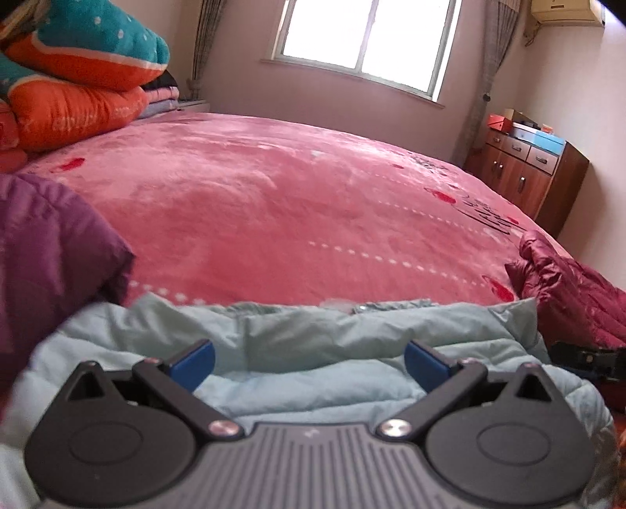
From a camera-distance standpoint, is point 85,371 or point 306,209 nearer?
point 85,371

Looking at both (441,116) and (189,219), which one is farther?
(441,116)

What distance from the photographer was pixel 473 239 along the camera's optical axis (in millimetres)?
457

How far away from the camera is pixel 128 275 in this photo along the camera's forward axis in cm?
20.8

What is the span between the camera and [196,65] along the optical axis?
5.302 feet

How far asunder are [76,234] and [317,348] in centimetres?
20.0

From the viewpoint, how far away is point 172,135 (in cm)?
66.2

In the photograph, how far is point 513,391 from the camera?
0.066 metres

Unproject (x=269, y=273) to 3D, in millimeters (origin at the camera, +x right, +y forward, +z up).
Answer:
(-38, 277, 0)

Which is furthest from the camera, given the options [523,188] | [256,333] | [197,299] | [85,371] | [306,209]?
[523,188]

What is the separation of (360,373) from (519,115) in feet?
7.310

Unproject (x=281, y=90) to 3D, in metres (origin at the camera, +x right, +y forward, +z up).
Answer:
(-0.206, 1.853, 1.353)

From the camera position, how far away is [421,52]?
66.33 inches

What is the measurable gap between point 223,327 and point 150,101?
1.239m

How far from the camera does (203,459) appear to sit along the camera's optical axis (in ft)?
0.159

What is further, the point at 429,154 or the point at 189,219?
the point at 429,154

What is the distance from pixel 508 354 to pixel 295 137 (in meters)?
0.878

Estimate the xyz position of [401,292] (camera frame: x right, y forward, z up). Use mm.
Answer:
(95, 291, -20)

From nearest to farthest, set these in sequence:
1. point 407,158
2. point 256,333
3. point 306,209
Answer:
point 256,333 < point 306,209 < point 407,158

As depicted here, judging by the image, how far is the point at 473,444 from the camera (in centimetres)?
4.8

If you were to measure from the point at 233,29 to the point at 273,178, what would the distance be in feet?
6.647

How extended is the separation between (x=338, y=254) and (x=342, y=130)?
200.0cm

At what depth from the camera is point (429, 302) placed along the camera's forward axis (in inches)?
10.91
